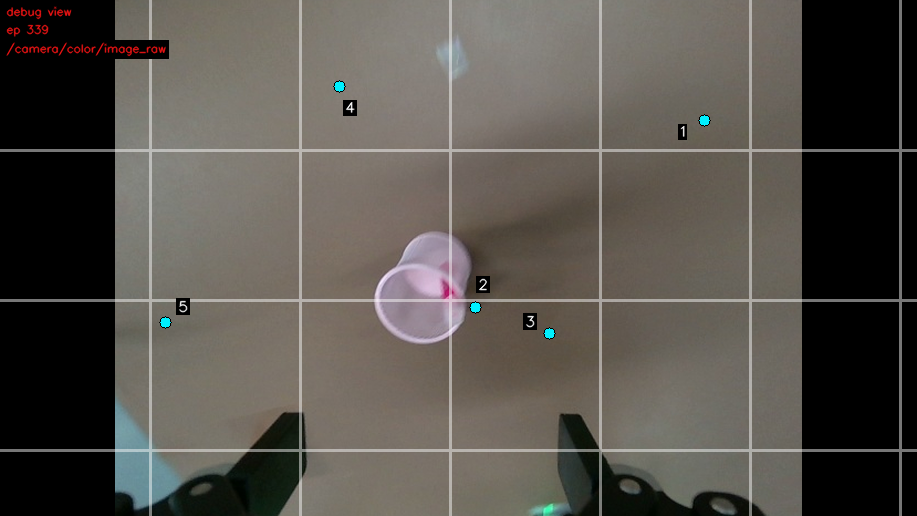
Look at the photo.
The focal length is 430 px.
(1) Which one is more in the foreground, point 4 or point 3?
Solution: point 4
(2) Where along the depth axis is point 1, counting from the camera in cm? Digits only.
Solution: 39.9
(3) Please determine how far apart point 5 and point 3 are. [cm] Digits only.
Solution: 52.9
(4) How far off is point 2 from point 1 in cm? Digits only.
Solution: 31.0
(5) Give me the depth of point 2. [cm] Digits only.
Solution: 52.4
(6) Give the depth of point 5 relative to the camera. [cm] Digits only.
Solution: 59.9
